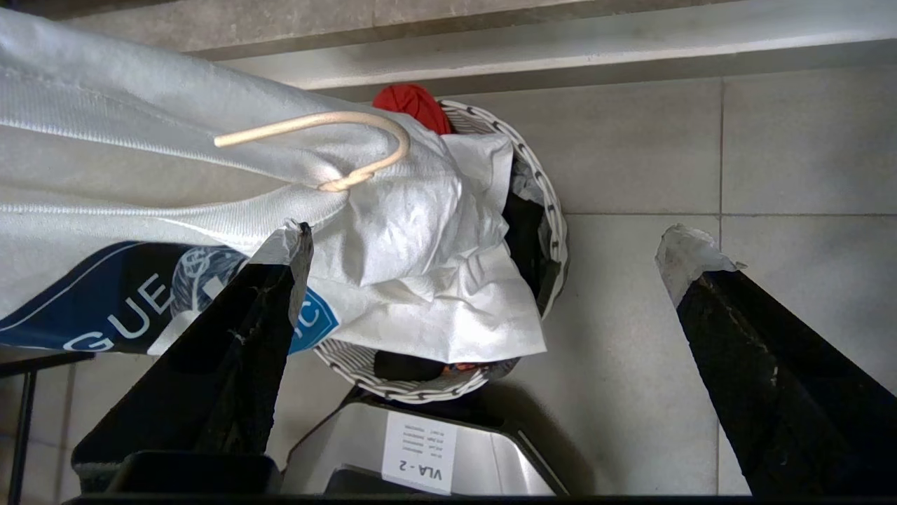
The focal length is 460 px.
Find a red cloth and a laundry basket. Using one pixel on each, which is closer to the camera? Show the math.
Red cloth: at (406, 99), depth ≈ 53.2 cm
Laundry basket: at (347, 358), depth ≈ 59.8 cm
Compare the depths: 53.2 < 59.8
Closer: red cloth
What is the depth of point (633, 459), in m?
0.742
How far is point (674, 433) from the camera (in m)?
0.722
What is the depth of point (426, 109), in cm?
53.5
